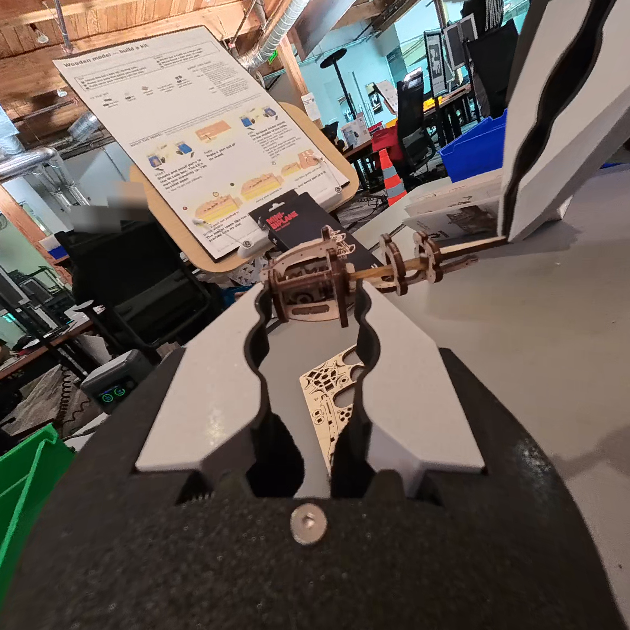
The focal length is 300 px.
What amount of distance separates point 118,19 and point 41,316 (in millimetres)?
4239

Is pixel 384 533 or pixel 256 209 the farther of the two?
pixel 256 209

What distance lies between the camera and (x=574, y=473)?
0.495 feet

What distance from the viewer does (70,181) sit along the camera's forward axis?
485.0 centimetres

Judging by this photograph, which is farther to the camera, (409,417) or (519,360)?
(519,360)

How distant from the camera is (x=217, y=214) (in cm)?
46.7

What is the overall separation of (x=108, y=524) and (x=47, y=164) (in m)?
6.426

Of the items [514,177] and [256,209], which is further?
[256,209]

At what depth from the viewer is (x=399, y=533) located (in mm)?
49

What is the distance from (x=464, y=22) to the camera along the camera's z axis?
2.459 m

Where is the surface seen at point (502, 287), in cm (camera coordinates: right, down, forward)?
(18.9, -2.7, 30.3)

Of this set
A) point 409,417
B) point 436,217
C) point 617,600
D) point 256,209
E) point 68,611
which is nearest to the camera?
point 68,611

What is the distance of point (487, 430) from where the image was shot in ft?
0.228

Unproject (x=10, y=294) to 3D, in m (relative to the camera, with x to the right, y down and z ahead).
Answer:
(-1.470, -0.099, 1.442)

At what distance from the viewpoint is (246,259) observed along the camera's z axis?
1.501ft

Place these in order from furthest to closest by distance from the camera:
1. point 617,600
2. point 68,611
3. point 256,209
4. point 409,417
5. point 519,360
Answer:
point 256,209, point 519,360, point 617,600, point 409,417, point 68,611

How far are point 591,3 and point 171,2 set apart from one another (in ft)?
19.928

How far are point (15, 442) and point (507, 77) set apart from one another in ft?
9.082

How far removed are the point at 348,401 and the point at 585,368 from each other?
167 millimetres

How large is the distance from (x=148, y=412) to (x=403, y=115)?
2974mm

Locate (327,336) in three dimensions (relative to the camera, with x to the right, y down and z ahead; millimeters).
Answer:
(16, 27, 386)

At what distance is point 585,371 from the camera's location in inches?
7.56

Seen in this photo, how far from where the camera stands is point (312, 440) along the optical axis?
249 millimetres
